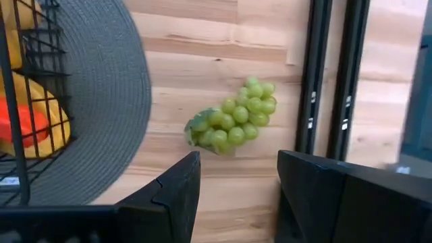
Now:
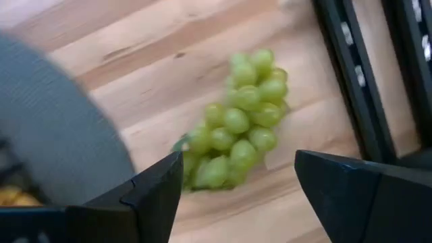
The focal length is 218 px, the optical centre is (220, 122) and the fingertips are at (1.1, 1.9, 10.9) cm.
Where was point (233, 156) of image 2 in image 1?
[230, 133]
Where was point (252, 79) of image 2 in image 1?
[259, 95]
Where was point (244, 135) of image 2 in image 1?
[240, 124]
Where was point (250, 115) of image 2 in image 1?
[250, 115]
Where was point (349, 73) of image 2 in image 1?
[305, 119]
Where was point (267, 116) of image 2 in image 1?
[259, 120]
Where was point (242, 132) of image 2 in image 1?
[241, 122]
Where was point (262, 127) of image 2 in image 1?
[252, 124]
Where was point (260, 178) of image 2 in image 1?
[228, 160]
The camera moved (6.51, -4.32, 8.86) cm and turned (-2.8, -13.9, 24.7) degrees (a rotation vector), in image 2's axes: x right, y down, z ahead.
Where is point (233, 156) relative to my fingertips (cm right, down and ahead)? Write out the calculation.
Same point in image 1: (230, 133)
Lens distortion: small
Without the rotation = (230, 133) rotated by (2.8, 13.9, -24.7) degrees = (285, 106)
Disparity in x = 285 - 233 = 52 px
Pixels from centre = 285 - 220 = 65 px
Depth = (focal length * move right - pixels from centre * move ahead) / disparity = (218 * 6.51 - 65 * 8.86) / 52 = (1419.18 - 575.9) / 52 = 843.28 / 52 = 16.2 cm
Right of the camera = (x - centre x) * depth / focal length = (233 - 220) * 16.2 / 218 = 1.0 cm
Down from the camera = (y - centre y) * depth / focal length = (156 - 122) * 16.2 / 218 = 2.5 cm
Offset = (right, down, depth) - fingertips = (1.0, 2.5, 16.2) - (1.1, 1.9, 10.9) = (-0.1, 0.6, 5.3) cm
Between the fingers? no
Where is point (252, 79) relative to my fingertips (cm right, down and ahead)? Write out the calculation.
Same point in image 1: (259, 95)
Lens distortion: small
Without the rotation = (259, 95) rotated by (2.8, 13.9, -24.7) degrees = (297, 55)
Disparity in x = 297 - 252 = 45 px
Pixels from centre = 297 - 220 = 77 px
Depth = (focal length * move right - pixels from centre * move ahead) / disparity = (218 * 6.51 - 77 * 8.86) / 45 = (1419.18 - 682.22) / 45 = 736.96 / 45 = 16.4 cm
Right of the camera = (x - centre x) * depth / focal length = (252 - 220) * 16.4 / 218 = 2.4 cm
Down from the camera = (y - centre y) * depth / focal length = (79 - 122) * 16.4 / 218 = -3.2 cm
Offset = (right, down, depth) - fingertips = (2.4, -3.2, 16.4) - (1.1, 1.9, 10.9) = (1.3, -5.1, 5.5) cm
Between the fingers? no
